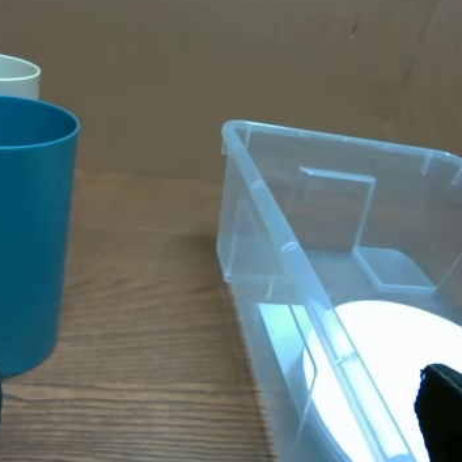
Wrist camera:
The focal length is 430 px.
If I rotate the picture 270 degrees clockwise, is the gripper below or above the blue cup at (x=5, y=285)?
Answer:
Above.
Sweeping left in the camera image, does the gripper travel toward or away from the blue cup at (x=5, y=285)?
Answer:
Toward.
